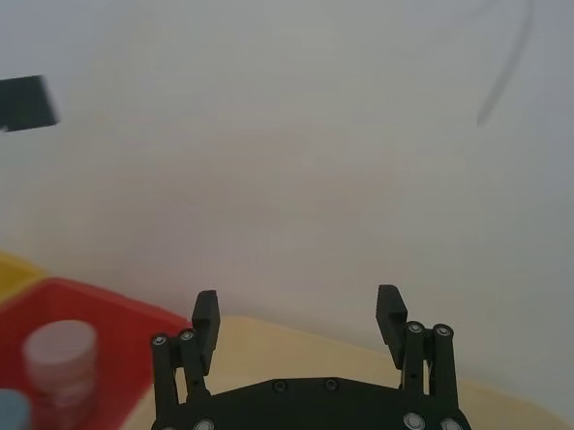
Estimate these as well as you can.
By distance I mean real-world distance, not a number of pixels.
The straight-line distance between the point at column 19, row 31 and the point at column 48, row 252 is 10.6 in.
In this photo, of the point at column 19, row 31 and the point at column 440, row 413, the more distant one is the point at column 19, row 31.
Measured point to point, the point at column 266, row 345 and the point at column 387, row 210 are 7.3 in apart.
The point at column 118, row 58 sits 15.5 in from the camera.
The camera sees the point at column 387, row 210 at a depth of 15.0 in.
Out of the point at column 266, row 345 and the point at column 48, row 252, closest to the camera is the point at column 266, row 345.
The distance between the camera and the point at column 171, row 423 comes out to 4.0 in.
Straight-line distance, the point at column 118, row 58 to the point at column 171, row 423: 15.5 in.
